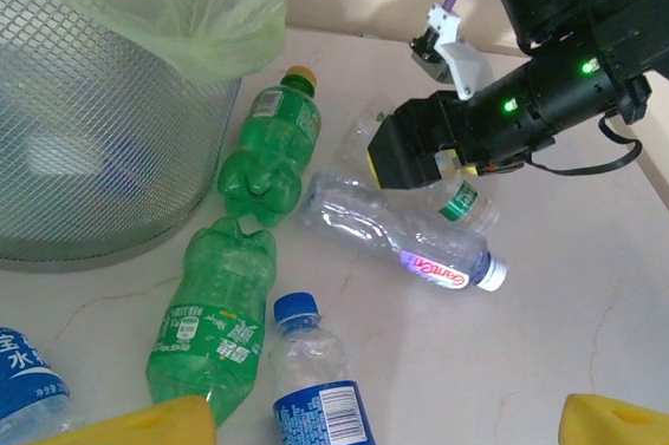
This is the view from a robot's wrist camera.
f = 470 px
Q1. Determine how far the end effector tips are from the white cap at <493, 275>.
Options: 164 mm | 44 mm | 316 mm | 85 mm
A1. 316 mm

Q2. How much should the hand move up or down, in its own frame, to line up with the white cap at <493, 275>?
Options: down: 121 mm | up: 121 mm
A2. down: 121 mm

